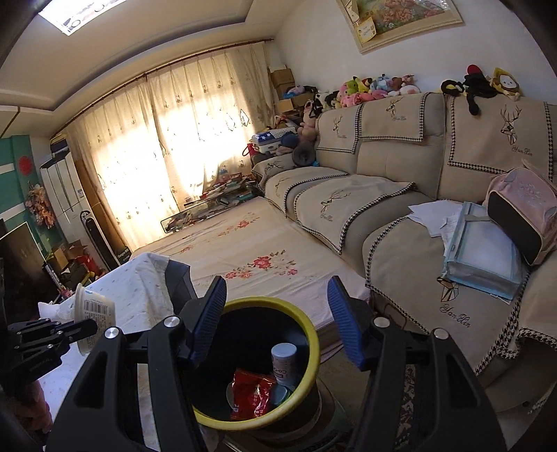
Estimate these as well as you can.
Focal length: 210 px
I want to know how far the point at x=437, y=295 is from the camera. 0.45 m
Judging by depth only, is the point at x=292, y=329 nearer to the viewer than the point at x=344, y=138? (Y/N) Y
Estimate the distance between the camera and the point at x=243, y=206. 2.43 m
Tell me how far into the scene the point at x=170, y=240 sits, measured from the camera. 2.21 m
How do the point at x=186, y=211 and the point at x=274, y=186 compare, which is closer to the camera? the point at x=274, y=186
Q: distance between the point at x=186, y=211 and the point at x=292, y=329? 2.52 m
